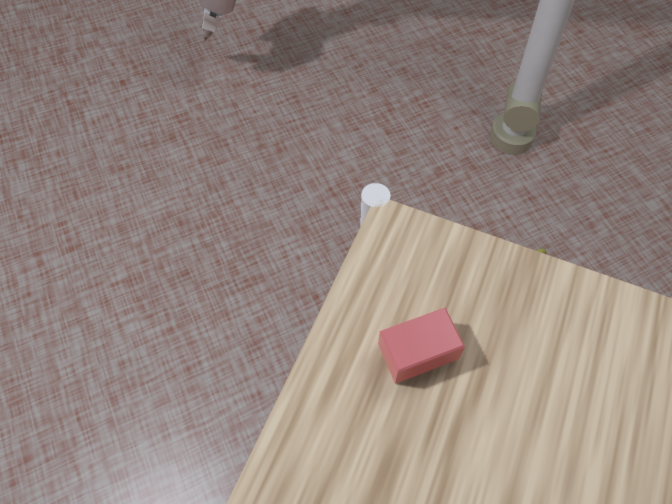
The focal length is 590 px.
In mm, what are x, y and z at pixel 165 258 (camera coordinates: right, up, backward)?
(-274, -10, -975)

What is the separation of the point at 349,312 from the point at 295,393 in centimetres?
4.2

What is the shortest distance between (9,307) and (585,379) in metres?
0.921

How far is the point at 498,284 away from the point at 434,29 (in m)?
1.094

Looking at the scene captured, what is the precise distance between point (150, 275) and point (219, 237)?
0.123 metres

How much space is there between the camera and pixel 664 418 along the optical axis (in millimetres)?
231

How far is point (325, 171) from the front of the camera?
1056mm

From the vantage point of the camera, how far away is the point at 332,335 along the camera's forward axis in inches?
9.95

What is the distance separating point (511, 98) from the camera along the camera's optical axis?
0.991 metres

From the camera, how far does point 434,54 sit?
1198 mm

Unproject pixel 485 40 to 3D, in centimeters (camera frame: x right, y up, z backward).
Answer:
(31.4, 44.4, -121.7)

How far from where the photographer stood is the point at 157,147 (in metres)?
1.087

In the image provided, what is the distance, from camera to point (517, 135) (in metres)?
1.042

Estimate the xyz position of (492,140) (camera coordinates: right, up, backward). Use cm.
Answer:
(28.9, 20.6, -107.2)

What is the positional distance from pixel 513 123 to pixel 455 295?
824 mm

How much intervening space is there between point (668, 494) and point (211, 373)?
2.409 ft

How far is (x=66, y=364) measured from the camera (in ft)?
2.923

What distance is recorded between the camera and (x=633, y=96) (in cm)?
113.6
